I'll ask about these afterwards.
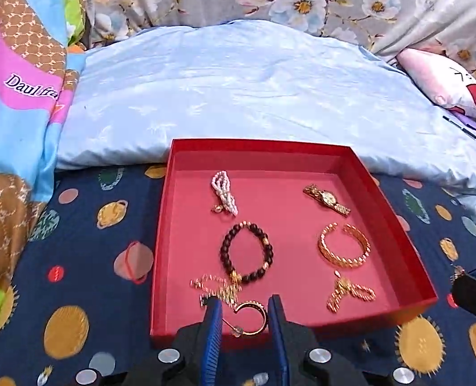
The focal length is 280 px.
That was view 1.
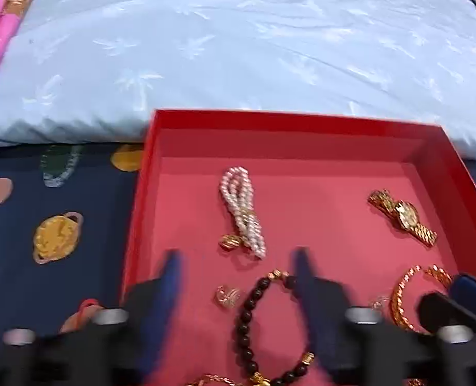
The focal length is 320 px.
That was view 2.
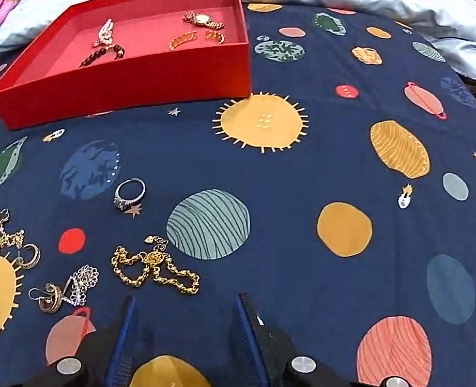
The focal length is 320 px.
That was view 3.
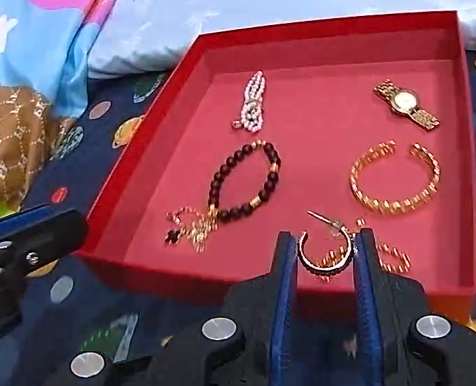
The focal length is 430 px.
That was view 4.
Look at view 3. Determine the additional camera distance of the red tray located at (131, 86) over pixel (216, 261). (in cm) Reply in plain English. Roughly 6.7 centimeters farther from the camera.
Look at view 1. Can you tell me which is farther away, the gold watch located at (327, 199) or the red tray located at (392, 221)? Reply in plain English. The gold watch, it's more distant.
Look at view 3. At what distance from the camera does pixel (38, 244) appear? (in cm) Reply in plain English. Roughly 18.2 centimeters.
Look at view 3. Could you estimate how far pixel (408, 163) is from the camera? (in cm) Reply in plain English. The camera is 21.3 centimeters from pixel (408, 163).
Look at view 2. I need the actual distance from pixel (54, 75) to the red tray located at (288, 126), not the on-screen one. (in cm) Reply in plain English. Close to 21.3 centimeters.
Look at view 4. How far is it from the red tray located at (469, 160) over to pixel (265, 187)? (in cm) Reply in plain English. Best guess: 14.1 centimeters.
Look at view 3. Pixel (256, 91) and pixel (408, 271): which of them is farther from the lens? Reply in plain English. Pixel (256, 91), I'd say.
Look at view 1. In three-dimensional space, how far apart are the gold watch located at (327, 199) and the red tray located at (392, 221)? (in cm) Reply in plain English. Looks like 8.8 centimeters.
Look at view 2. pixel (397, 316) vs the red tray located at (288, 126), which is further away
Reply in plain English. I think the red tray located at (288, 126).
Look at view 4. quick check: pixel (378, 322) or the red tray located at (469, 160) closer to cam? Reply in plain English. Pixel (378, 322) is closer to the camera.
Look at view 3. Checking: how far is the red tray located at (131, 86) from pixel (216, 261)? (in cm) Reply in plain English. approx 15.8 centimeters
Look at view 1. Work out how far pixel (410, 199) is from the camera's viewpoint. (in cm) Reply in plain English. That's 37.2 centimeters.
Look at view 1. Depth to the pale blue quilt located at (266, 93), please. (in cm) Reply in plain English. The camera is 50.6 centimeters from the pale blue quilt located at (266, 93).
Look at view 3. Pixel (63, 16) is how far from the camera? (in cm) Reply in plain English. The depth is 35.2 centimeters.
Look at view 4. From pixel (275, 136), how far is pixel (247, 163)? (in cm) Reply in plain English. My estimate is 3.2 centimeters.
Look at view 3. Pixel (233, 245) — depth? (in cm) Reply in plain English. It's about 17.7 centimeters away.
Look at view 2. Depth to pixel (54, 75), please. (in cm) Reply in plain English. Around 24.2 centimeters.
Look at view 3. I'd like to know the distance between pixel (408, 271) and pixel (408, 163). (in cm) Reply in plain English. 8.7 centimeters or so.
